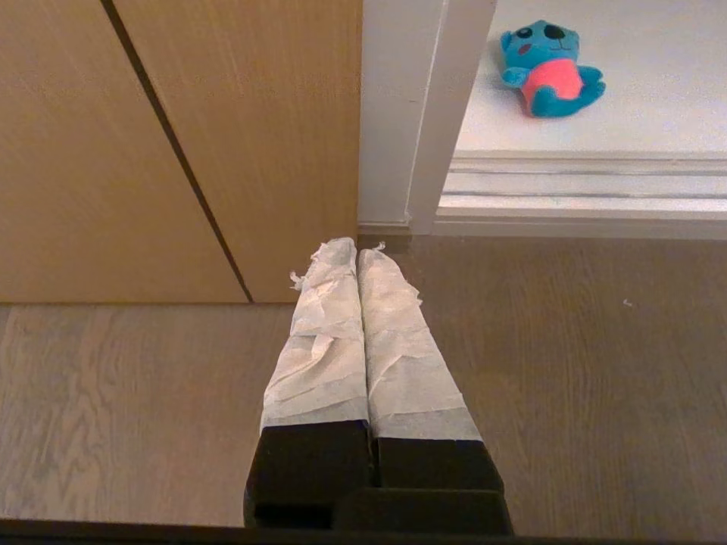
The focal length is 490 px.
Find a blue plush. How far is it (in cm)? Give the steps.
Location: (562, 85)
Edges: (522, 28), (574, 112)
Span in the image = sqrt((574 - 522)**2 + (112 - 28)**2) = 99 px
True span ~ 16.2 cm
Depth = focal length * true span / span in the image = 490 * 16.2 / 99 = 80.2 cm
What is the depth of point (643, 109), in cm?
78.7
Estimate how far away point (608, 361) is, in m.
0.71
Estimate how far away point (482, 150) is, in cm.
78.1
